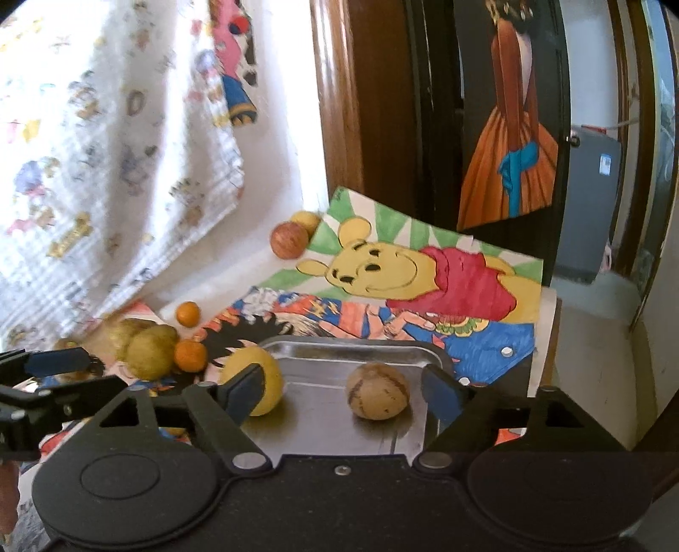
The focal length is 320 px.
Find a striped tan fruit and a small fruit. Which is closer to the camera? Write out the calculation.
Striped tan fruit: at (378, 393), depth ≈ 23.1 cm
Small fruit: at (288, 240), depth ≈ 51.2 cm
Depths: 23.1 < 51.2
Answer: striped tan fruit
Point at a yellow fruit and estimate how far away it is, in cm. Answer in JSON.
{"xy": [307, 219], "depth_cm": 55.7}
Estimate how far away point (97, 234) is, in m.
0.301
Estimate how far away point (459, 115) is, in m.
0.646
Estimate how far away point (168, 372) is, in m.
0.310
